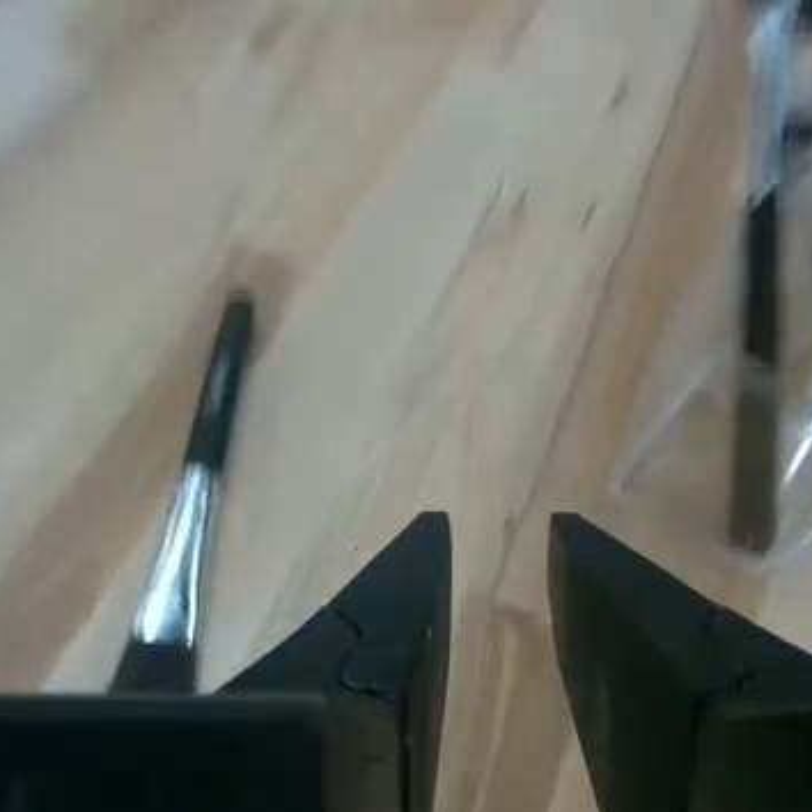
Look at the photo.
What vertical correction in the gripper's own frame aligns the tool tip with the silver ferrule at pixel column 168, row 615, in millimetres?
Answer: The gripper's vertical error to the silver ferrule at pixel column 168, row 615, expressed in its own frame, is 67 mm down.
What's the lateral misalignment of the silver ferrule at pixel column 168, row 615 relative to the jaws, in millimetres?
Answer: 85 mm left to line up with the silver ferrule at pixel column 168, row 615.
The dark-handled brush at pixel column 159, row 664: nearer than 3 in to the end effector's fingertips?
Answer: No.
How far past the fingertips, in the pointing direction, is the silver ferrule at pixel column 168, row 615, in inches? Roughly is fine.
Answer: 3 in or so.
